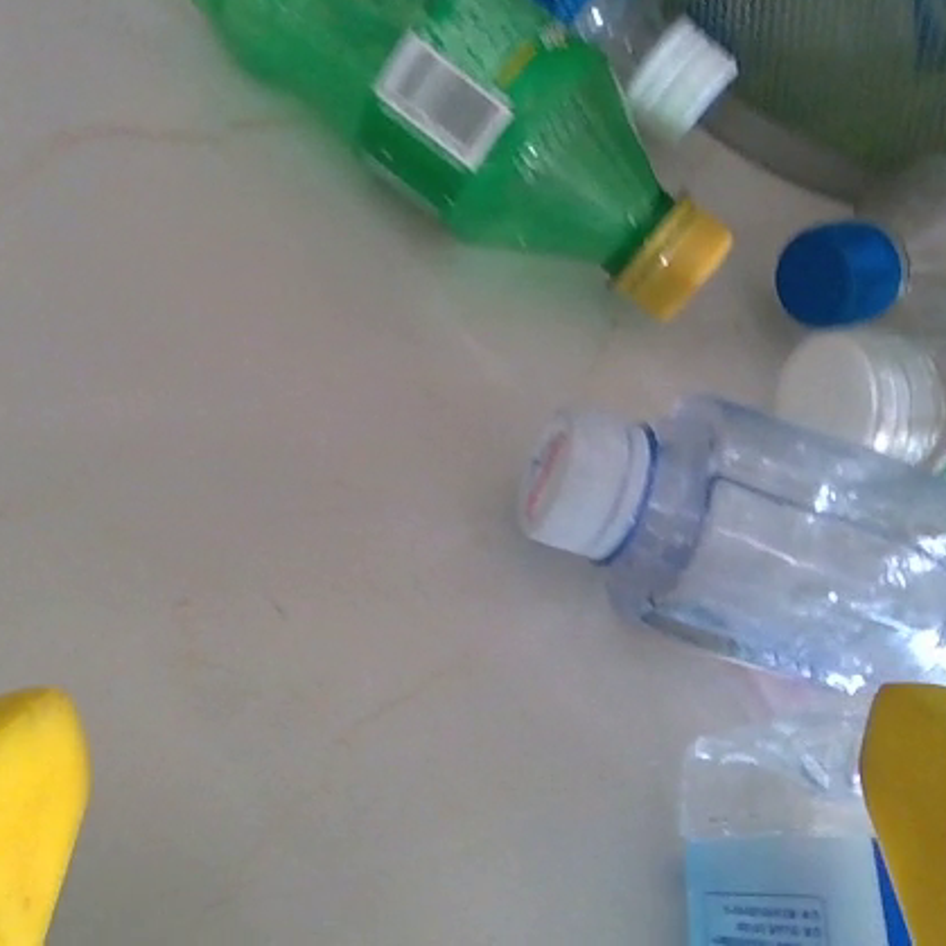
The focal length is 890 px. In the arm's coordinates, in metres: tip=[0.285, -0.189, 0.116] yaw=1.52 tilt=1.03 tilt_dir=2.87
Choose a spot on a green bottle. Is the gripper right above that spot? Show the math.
Green bottle: pixel (457, 114)
Going straight down, the gripper lands at: (304, 825)
Offset right in the picture ≈ 0.014 m
Offset up in the picture ≈ 0.151 m
Picture right, in the arm's axes = (cos(yaw), sin(yaw)) = (cos(1.52), sin(1.52)) = (0.051, 0.999)
Picture up, in the arm's axes = (-sin(yaw), cos(yaw)) = (-0.999, 0.051)
Move = offset right × picture right + offset up × picture up = 0.014 × (0.051, 0.999) + 0.151 × (-0.999, 0.051) = (-0.150, 0.022) m
Goal = tip + move = (0.285, -0.189) + (-0.150, 0.022) = (0.135, -0.167) m
Distance to move = √((-0.150)² + 0.022²) = 0.152 m
Lined up (within 0.02 m)? 0.152 ≥ 0.02, so no
